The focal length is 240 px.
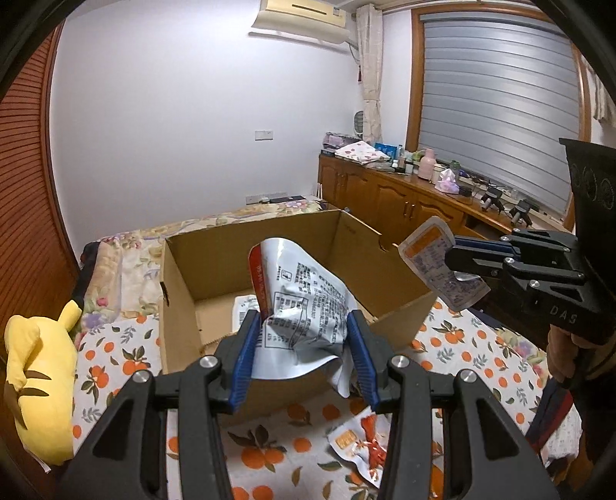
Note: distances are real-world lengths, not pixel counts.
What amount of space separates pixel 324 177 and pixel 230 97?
119.8 centimetres

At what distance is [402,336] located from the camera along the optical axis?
0.895 ft

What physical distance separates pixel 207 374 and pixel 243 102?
82.77 inches

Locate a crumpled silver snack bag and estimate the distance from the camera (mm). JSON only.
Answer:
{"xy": [304, 308], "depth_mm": 101}

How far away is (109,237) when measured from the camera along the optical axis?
93.3cm

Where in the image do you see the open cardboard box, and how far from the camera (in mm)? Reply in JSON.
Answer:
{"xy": [393, 285], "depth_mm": 332}

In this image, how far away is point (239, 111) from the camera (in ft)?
5.46

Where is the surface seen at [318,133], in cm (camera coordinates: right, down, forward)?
(11.9, -119.7, 211.4)

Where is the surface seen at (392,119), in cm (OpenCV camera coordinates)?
(78.3, -123.3, 179.0)

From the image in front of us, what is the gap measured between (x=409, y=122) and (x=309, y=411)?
83.74 inches

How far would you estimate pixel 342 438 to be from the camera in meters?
0.19

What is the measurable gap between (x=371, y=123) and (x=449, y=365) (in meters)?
2.09

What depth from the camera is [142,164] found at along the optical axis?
146.1 cm

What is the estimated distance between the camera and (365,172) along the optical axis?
1.77m

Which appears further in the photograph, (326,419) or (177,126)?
(177,126)

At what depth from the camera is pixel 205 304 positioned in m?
0.36

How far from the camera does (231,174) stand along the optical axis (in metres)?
1.93

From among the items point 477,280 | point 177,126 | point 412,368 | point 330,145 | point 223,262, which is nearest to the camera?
point 412,368

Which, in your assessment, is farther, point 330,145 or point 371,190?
point 330,145
